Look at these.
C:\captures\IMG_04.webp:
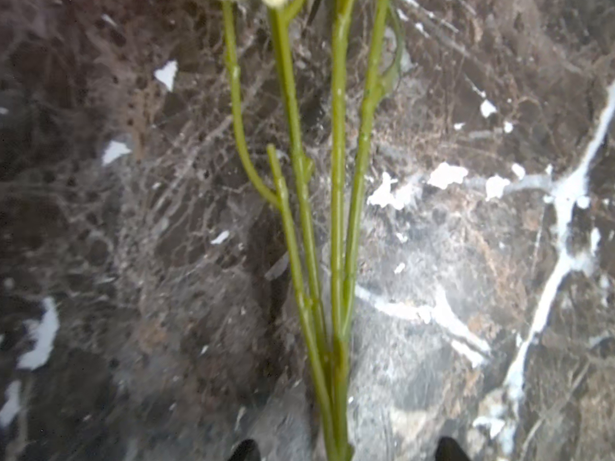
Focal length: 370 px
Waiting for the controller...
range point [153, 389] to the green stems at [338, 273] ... 70 mm.
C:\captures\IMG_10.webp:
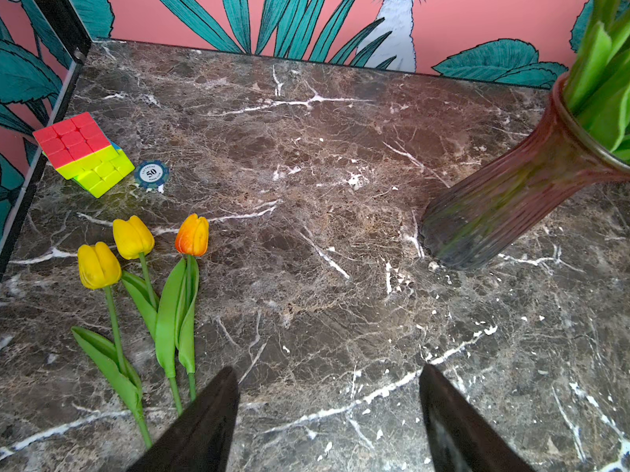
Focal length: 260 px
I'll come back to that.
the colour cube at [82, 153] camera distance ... 292 mm.
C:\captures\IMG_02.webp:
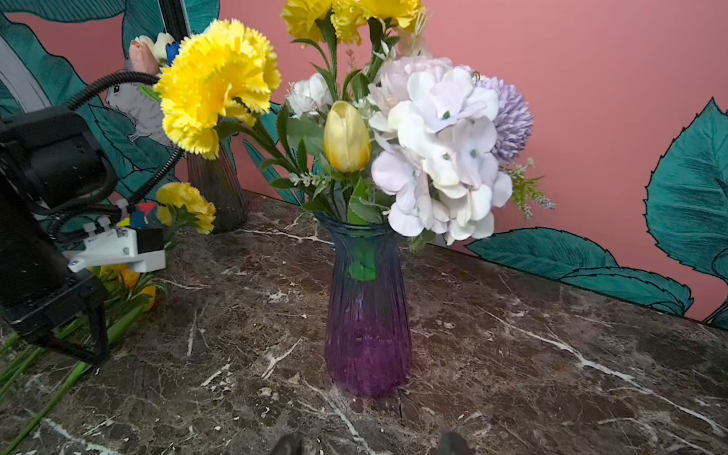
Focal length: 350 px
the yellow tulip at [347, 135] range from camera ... 237 mm.
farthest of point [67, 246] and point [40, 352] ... Point [40, 352].
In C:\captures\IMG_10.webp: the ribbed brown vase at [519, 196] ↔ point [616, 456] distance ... 324 mm.
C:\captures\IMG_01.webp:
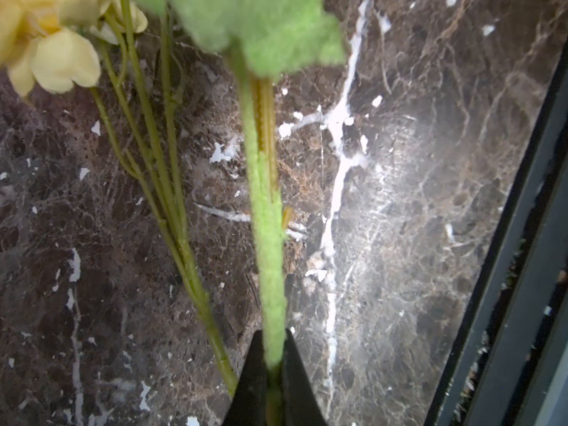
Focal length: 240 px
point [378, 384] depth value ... 161 mm.
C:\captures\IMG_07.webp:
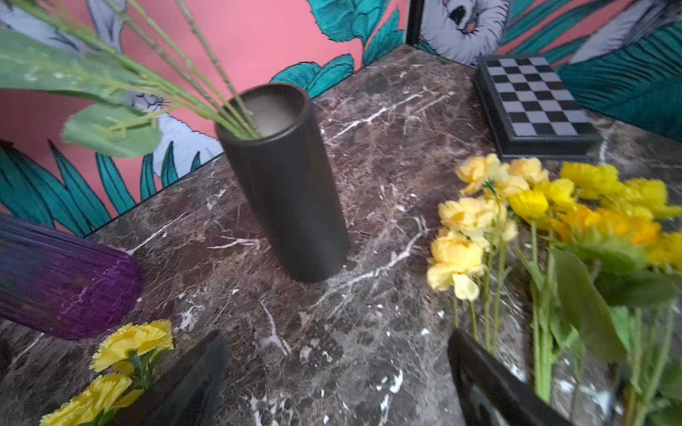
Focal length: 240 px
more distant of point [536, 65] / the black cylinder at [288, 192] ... Point [536, 65].
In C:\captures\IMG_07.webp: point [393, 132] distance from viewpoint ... 461 mm.
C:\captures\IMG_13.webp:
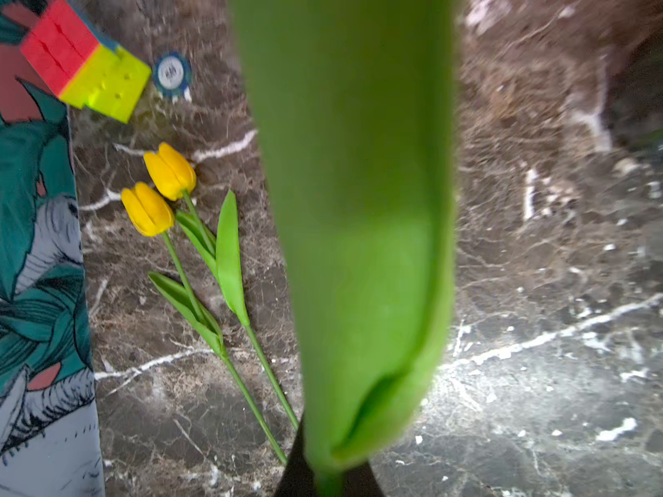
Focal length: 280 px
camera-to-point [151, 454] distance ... 281 mm.
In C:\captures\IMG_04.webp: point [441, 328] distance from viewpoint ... 133 mm.
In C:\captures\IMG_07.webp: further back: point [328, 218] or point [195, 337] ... Point [195, 337].
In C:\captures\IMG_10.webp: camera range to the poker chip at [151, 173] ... 351 mm.
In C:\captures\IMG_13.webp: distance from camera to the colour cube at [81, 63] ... 212 mm.
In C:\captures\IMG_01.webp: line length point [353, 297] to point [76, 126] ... 204 mm.
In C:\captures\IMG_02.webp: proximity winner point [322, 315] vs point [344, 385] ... Point [344, 385].
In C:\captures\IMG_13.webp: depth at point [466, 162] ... 232 mm.
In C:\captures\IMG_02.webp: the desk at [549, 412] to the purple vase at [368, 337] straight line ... 224 mm.
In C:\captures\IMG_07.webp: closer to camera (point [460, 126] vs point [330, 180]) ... Point [330, 180].
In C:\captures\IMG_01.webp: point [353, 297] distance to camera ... 156 mm.
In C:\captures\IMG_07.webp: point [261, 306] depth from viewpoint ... 307 mm.
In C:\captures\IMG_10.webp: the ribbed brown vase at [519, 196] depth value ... 241 mm.
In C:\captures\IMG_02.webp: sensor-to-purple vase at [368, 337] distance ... 364 mm.
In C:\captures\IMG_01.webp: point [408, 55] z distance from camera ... 144 mm.
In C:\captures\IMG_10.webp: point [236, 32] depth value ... 465 mm.
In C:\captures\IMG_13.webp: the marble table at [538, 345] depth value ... 231 mm.
